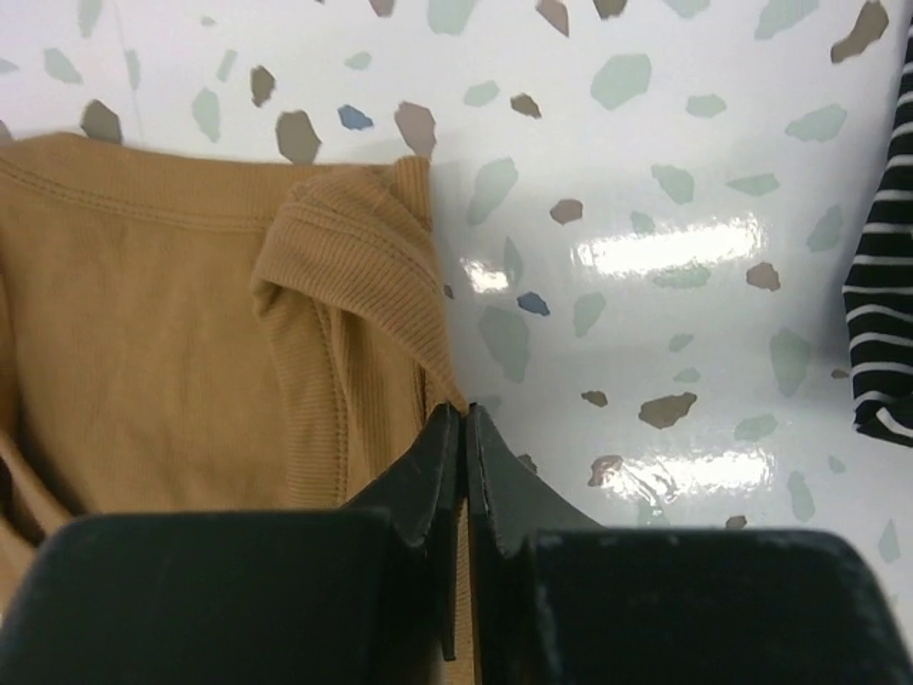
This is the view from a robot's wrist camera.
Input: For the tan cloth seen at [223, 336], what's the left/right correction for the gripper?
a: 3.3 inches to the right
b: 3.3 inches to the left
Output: b
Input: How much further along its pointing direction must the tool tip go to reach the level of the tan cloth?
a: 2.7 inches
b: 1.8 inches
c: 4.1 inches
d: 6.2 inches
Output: b
